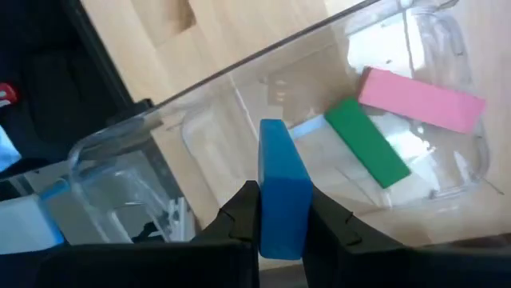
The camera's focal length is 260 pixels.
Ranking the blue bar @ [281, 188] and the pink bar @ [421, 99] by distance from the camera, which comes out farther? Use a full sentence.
When the blue bar @ [281, 188] and the pink bar @ [421, 99] are compared by camera distance, the farther is the pink bar.
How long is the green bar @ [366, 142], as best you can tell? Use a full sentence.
Physically, the green bar @ [366, 142] is about 7.5 centimeters in length.
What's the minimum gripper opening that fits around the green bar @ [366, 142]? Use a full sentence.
The real-world width of the green bar @ [366, 142] is close to 2.4 centimeters.
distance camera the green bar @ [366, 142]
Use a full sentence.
The green bar @ [366, 142] sits 19.1 centimeters from the camera.
